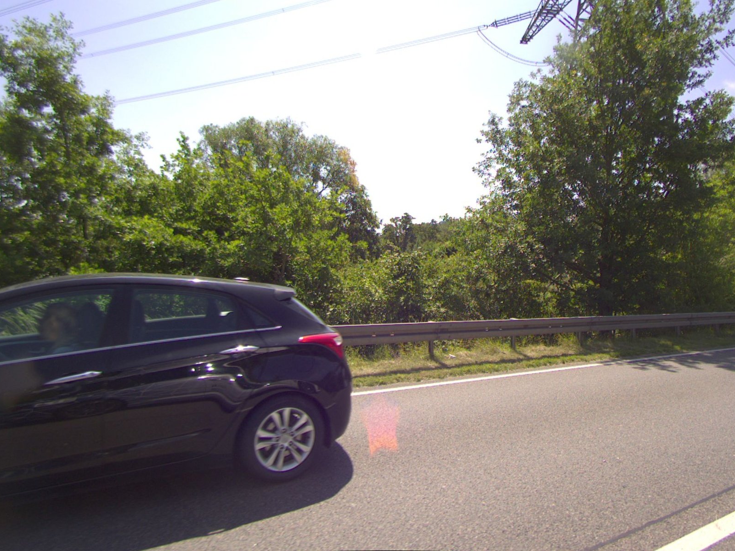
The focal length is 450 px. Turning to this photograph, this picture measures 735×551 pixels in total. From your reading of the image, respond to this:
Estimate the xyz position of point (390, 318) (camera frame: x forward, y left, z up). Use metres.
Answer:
(3.88, -0.20, -0.36)

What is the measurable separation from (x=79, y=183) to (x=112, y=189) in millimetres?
2437

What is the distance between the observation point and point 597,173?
35.7 ft

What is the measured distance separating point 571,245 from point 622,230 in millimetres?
2676

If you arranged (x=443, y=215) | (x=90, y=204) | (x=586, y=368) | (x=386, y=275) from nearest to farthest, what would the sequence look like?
(x=586, y=368) → (x=386, y=275) → (x=90, y=204) → (x=443, y=215)

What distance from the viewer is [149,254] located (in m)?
10.2

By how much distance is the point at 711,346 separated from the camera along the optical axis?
9942 millimetres

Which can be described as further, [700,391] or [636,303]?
[636,303]

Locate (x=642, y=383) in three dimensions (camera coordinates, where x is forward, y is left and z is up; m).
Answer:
(6.31, -3.96, -1.50)

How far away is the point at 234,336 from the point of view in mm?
3516

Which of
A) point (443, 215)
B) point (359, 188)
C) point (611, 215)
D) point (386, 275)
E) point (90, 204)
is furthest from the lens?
point (359, 188)

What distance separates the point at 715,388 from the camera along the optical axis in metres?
6.09

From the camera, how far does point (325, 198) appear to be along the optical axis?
1019cm

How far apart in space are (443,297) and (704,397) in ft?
25.7

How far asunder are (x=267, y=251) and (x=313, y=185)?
6.99 feet

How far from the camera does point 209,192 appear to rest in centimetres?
1177

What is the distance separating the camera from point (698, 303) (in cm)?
1434

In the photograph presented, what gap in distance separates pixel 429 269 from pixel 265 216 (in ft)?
16.9

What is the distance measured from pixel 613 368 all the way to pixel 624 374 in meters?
0.50

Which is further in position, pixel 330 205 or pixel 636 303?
pixel 636 303

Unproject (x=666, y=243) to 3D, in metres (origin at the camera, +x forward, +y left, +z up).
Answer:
(14.67, -10.05, 1.05)

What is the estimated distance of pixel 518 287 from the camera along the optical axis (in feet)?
53.7
